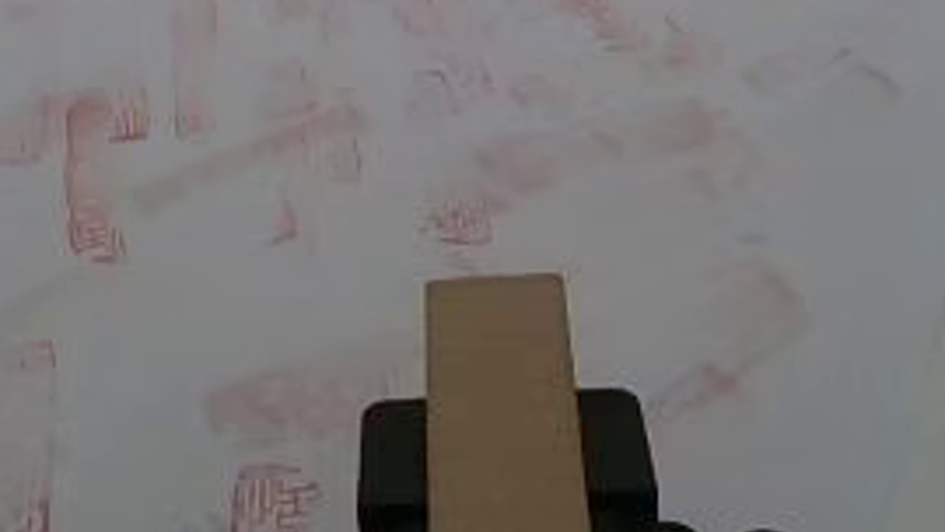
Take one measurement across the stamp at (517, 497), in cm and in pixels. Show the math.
Physical span ≈ 1.8 cm
Opposite edges: (425, 502), (585, 494)
Apparent span = √((585 - 425)² + (502 - 494)²) = 160 px
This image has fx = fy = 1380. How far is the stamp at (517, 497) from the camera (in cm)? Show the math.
Distance = focal length · physical span / apparent span = 1380 · 1.8 / 160 = 15.5 cm
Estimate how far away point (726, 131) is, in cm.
24.9
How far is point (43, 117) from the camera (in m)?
0.25
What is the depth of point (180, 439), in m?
0.20
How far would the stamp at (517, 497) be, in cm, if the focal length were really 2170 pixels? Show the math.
Distance = focal length · physical span / apparent span = 2170 · 1.8 / 160 = 24.4 cm
